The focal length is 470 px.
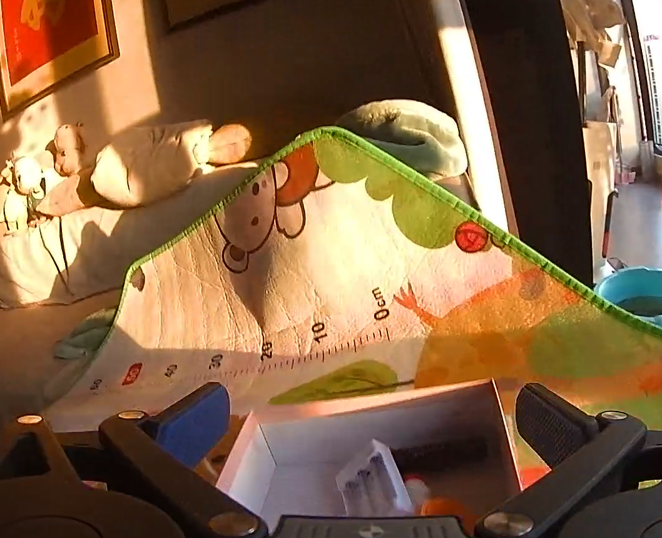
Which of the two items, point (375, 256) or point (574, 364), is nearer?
point (574, 364)

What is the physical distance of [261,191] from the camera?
686 mm

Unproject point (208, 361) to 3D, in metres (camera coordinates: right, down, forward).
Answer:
(-0.208, 0.153, 0.755)

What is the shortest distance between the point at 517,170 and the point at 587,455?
1.100 metres

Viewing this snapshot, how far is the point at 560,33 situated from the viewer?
0.925 m

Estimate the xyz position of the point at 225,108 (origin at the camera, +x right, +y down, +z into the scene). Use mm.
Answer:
(-353, -525, 1447)

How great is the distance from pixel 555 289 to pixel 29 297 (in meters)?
1.824

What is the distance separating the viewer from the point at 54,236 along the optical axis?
1478 mm

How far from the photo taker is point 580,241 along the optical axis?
44.32 inches

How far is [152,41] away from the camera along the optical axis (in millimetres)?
1422

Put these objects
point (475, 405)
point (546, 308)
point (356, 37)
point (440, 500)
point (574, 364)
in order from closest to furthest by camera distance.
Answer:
point (440, 500)
point (475, 405)
point (574, 364)
point (546, 308)
point (356, 37)

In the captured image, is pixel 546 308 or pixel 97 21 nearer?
pixel 546 308

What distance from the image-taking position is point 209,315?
0.799 meters

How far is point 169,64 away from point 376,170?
1.202 meters

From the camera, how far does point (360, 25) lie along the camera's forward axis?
4.175 feet

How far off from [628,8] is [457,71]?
3.175m

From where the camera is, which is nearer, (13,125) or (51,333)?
(51,333)

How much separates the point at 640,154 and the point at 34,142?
3.841 meters

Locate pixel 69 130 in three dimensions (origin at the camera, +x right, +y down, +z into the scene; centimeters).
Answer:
(-99.3, -51.9, 150.7)

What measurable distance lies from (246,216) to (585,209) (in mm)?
882

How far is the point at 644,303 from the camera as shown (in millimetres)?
1291

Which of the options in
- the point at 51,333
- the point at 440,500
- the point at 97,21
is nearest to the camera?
the point at 440,500

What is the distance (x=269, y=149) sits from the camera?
1257 mm
